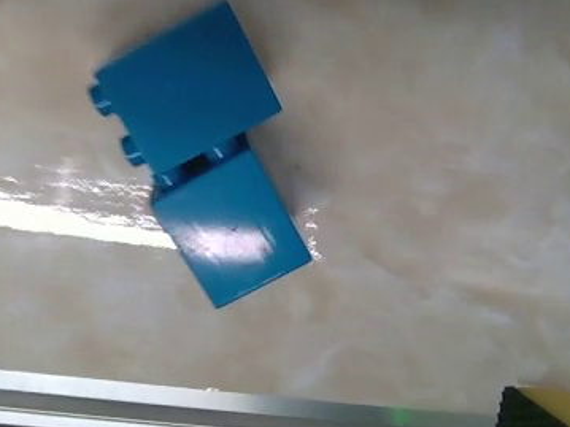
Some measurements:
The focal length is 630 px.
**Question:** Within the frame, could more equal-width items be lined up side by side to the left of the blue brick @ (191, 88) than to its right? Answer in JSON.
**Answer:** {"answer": "no"}

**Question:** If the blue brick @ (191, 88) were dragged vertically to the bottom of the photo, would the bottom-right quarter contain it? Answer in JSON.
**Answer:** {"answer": "no"}

